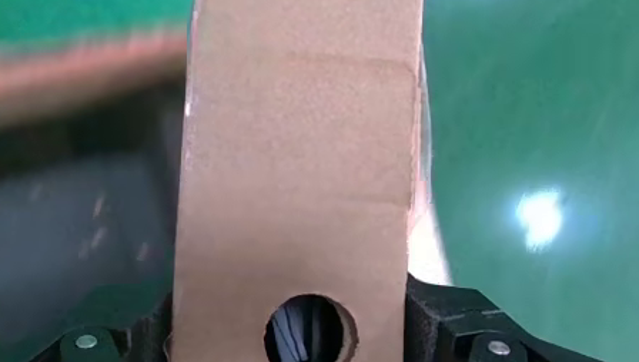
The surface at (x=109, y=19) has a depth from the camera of 53.9 centimetres.
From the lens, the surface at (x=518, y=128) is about 72.3 centimetres away.
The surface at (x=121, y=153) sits 58.4 centimetres from the camera.
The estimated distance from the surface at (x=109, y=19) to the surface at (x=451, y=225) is 40.7 centimetres.
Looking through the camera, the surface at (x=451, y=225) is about 69.4 centimetres away.
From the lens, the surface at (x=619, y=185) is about 78.4 centimetres away.
